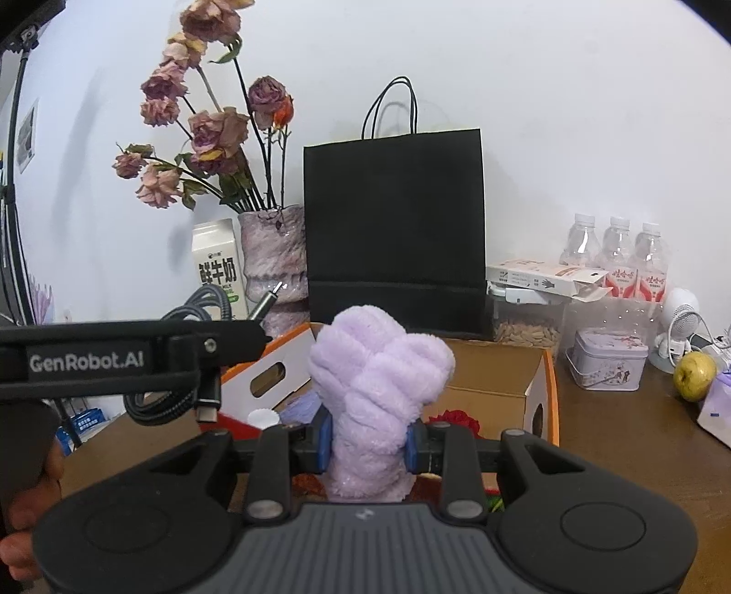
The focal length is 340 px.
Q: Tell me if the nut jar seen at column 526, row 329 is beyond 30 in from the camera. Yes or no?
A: No.
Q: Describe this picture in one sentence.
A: A black gripper holds a fluffy lilac item in front of an open cardboard box on a brown table, with a black paper bag, a vase of flowers, plastic bottles and other household items behind it.
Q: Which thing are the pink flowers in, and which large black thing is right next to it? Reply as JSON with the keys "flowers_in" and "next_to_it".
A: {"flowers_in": "vase", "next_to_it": "black paper bag"}
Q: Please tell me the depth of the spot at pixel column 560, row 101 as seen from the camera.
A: 14 in.
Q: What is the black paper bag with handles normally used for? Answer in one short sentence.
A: It is used for carrying shopping or gifts.
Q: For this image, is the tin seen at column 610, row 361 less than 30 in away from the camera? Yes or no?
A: Yes.
